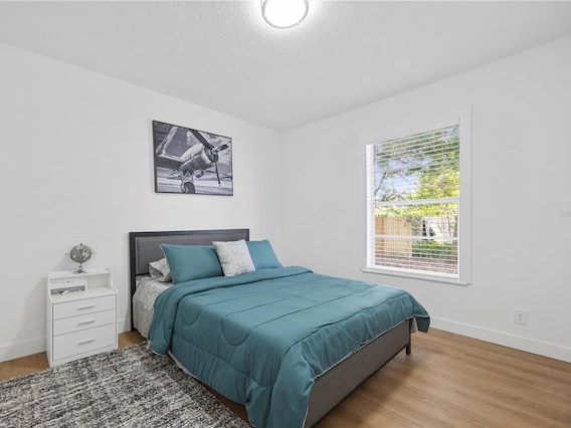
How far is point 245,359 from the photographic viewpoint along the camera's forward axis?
1.63 m

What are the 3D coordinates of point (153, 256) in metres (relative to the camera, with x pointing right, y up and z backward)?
(-1.45, -0.47, -3.20)

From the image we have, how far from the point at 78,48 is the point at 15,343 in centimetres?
254

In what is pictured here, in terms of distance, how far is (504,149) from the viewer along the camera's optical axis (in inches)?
111

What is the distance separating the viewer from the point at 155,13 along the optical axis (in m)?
2.07

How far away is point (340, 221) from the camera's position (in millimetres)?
4109

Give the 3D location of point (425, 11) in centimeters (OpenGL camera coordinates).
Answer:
(99, 144, -215)

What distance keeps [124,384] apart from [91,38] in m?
2.65

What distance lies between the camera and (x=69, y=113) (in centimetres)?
270

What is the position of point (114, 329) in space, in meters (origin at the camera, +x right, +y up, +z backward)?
(-1.51, -1.01, -2.55)

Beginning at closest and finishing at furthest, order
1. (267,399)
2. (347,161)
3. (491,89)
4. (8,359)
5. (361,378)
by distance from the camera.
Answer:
(267,399)
(361,378)
(8,359)
(491,89)
(347,161)

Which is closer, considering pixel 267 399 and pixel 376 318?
pixel 267 399

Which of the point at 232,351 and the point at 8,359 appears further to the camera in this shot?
the point at 8,359

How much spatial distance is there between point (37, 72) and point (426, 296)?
4.38 meters

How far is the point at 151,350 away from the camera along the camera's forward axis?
2.55 metres

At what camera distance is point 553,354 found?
255 cm

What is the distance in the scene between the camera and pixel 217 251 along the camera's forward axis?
3.17 meters

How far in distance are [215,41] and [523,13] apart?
2290 mm

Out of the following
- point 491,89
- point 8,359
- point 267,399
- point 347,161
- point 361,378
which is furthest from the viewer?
point 347,161

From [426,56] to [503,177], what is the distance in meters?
1.31

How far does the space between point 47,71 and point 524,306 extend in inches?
186

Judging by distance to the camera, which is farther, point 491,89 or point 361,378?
point 491,89

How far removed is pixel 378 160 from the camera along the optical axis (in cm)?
380
